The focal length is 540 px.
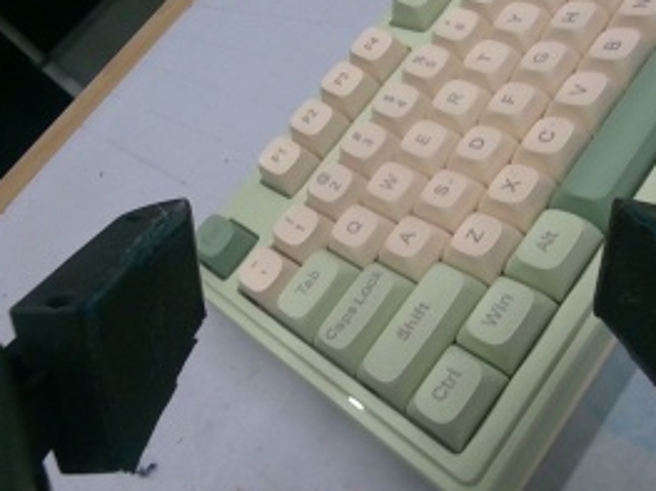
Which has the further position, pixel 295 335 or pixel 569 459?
pixel 295 335

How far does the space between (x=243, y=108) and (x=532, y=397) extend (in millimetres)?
232

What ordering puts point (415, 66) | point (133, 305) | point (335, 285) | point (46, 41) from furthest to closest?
point (46, 41)
point (415, 66)
point (335, 285)
point (133, 305)

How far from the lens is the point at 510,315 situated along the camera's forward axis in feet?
0.44

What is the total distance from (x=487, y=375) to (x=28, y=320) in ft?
0.33

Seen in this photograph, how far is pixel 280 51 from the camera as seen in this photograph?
0.32m

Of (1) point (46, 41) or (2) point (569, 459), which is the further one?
(1) point (46, 41)

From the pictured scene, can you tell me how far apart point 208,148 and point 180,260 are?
216 mm

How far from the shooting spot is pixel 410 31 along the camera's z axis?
8.56 inches

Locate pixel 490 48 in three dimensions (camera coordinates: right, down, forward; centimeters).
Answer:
(5.6, -6.8, 18.5)

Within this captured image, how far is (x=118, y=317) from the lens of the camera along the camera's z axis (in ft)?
0.25

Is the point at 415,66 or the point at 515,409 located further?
the point at 415,66

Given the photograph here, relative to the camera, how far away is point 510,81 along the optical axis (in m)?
0.18

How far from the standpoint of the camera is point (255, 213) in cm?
20.5

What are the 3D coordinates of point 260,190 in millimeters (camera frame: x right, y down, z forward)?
(-25, -21, 210)

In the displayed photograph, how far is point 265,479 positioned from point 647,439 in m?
0.12

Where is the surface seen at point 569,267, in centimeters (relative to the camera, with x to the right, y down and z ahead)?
(6.3, 0.6, 13.6)

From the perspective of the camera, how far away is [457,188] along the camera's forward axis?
16.2 cm

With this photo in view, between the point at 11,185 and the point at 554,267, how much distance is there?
436mm

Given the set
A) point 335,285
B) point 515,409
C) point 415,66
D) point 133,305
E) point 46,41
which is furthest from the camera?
point 46,41

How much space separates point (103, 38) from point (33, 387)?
5.598 feet

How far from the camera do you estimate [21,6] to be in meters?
1.42

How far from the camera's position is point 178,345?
0.10 metres
